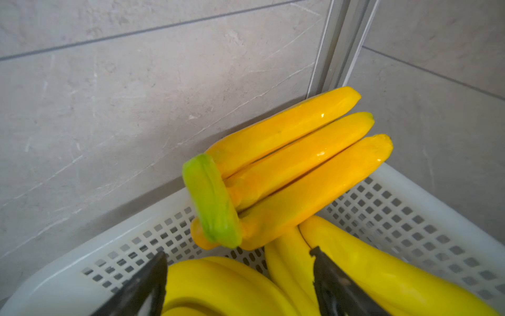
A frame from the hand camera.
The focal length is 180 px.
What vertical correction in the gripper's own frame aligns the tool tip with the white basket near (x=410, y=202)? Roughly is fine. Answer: down by 0.03 m
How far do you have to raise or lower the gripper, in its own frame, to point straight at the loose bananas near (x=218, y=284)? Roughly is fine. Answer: down by 0.06 m
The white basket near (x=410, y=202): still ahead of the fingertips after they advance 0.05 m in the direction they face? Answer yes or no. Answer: yes
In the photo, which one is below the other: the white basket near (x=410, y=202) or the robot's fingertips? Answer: the robot's fingertips
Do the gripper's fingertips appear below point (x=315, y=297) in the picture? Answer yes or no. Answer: no
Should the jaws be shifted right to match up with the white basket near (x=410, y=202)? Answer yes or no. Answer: yes
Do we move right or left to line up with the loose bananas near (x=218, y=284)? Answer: left
